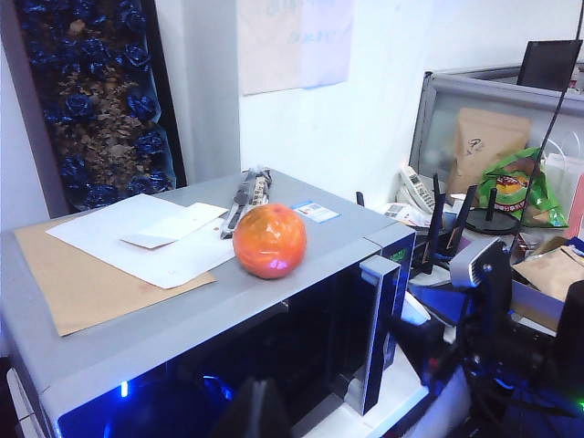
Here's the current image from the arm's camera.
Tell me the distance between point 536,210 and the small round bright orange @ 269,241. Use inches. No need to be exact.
Approximately 33 in.
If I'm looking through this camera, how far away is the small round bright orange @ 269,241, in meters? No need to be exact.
Approximately 0.40 m.
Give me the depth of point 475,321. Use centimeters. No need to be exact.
Approximately 39 cm.
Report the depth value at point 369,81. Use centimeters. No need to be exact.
Approximately 98 cm.
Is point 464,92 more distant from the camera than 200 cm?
No.
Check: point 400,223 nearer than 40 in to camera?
Yes.
